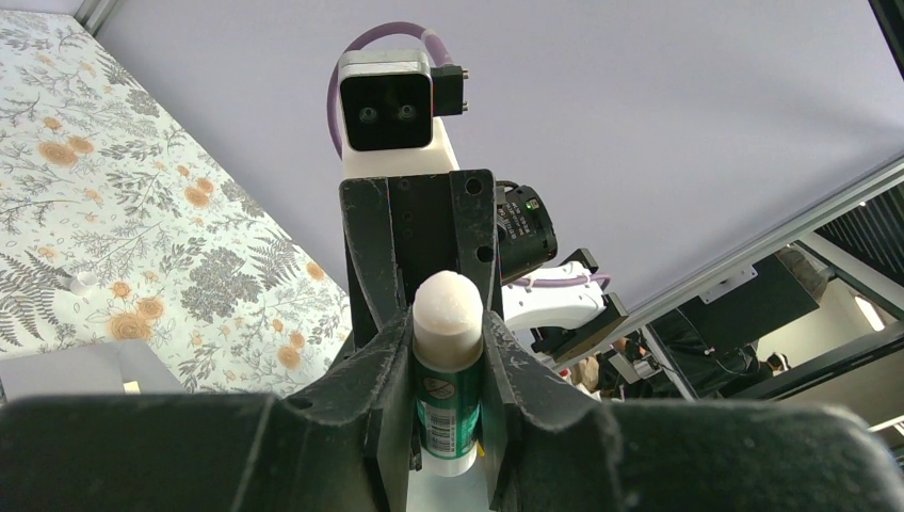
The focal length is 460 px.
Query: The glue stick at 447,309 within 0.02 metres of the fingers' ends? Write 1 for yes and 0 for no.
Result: 0
